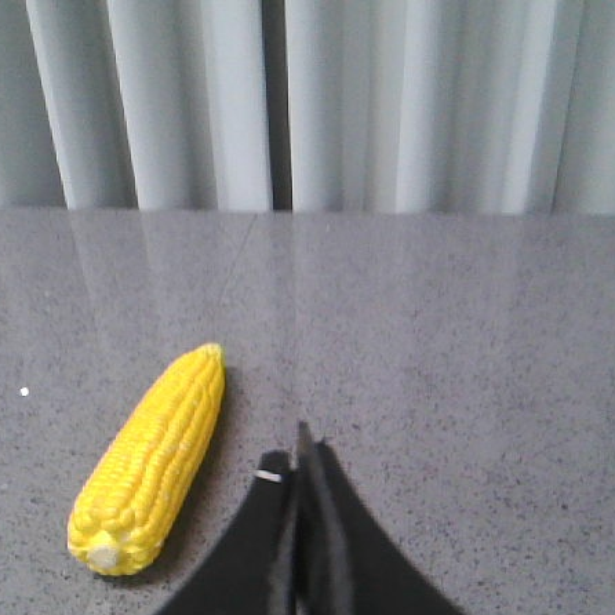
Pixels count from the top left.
* **left or right from the jaws to the corn:** Left
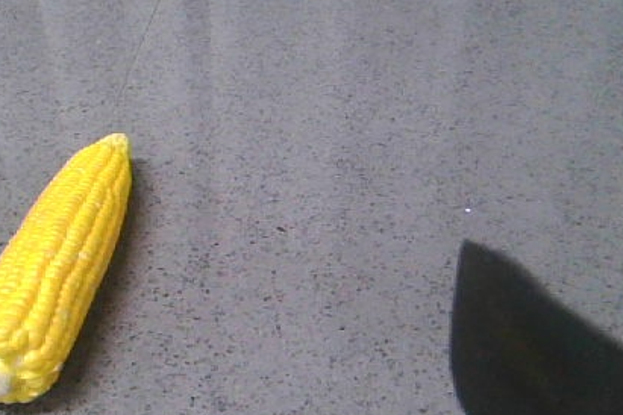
* **left or right from the jaws to the corn:** Left
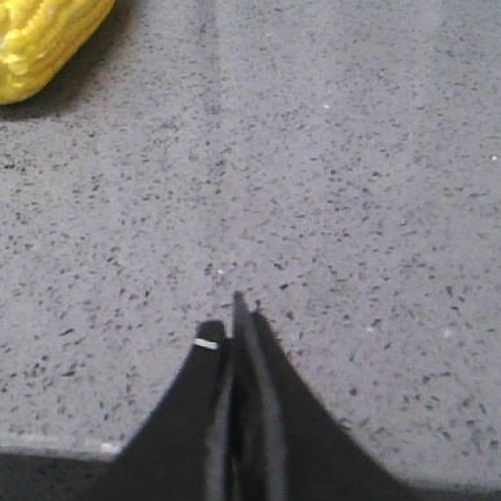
* **left or right from the jaws to the corn:** Left
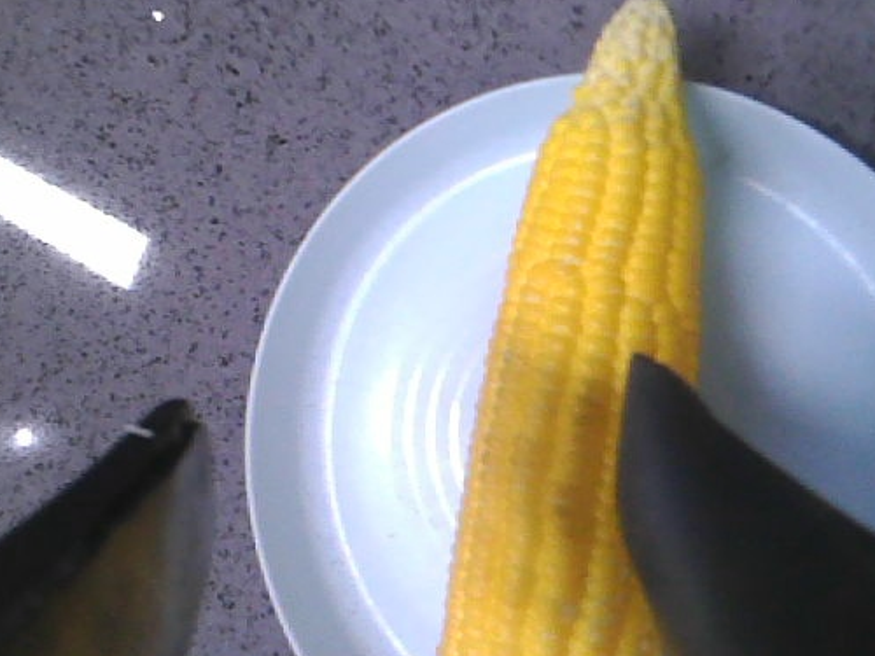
* **left or right from the jaws to the corn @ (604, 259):** Right
